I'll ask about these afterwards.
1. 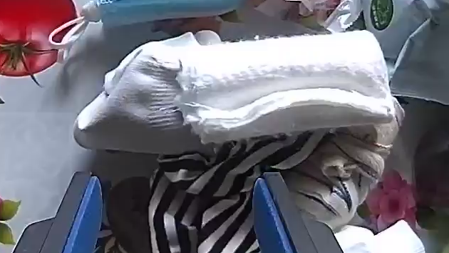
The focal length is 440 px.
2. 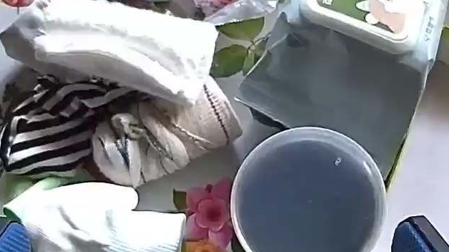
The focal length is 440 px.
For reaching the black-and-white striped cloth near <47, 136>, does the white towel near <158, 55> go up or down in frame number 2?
down
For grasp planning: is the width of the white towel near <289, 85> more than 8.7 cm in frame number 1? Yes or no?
no
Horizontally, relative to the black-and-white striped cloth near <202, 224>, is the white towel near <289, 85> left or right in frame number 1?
right
